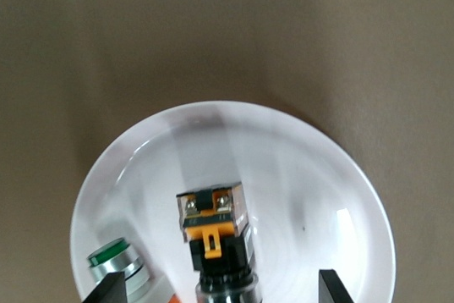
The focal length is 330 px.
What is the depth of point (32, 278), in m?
0.224
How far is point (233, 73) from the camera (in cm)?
18.2
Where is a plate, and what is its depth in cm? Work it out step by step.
Position in the image: (318, 217)
Endpoints: (71, 230), (390, 230)
Apparent span = 390 − 71 = 319 px
Actual span ≈ 17.9 cm
Depth = focal length × actual span ÷ apparent span = 330 × 17.9 ÷ 319 = 18.5 cm
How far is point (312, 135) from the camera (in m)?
0.168
